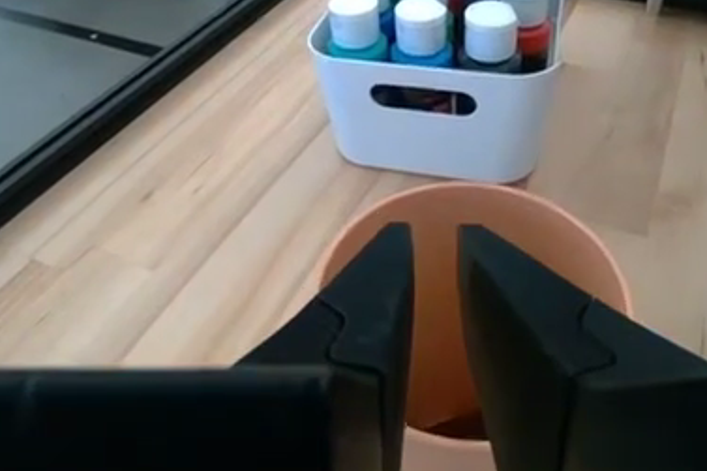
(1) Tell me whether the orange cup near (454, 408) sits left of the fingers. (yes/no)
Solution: No.
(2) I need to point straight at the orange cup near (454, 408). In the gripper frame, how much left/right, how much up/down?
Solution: 1.7 cm to the right; 11.3 cm down.
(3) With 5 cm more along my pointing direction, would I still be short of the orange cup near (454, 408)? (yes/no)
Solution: Yes.
